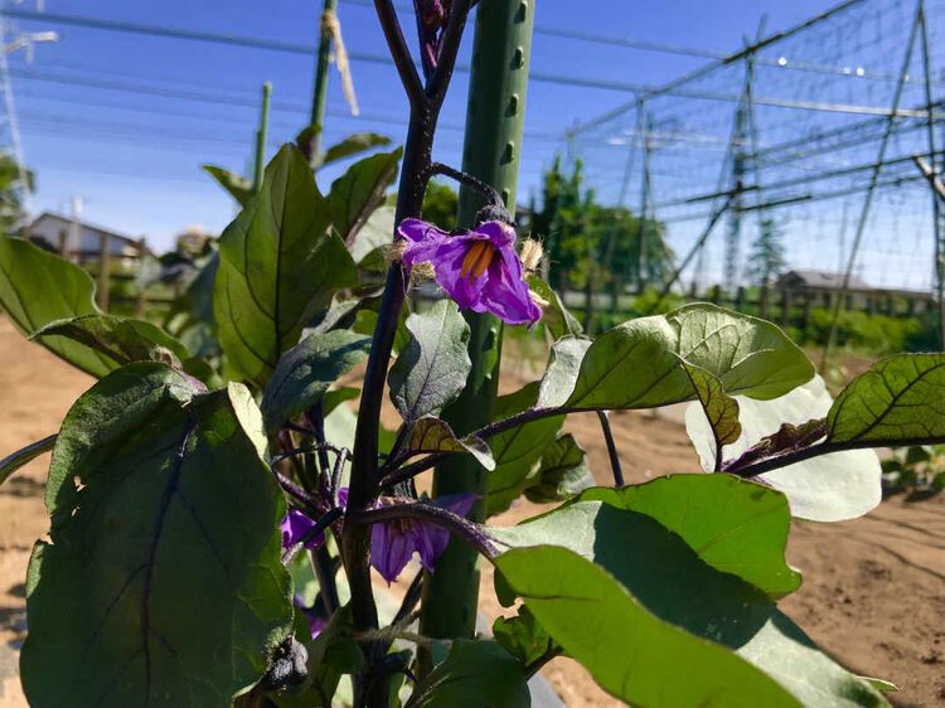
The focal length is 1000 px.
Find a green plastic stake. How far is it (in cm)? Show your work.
Location: (262, 137)
Edge pixels: (256, 190), (267, 82)
Size in pixels = sqrt((267 - 256)^2 + (190 - 82)^2) = 109 px
Physical size: about 28.0 cm
Depth = focal length * physical size / size in pixels = 1000 * 28.0 / 109 = 256.9 cm
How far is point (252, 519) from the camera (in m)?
1.710
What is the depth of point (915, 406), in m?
1.757
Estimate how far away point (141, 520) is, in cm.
171.6
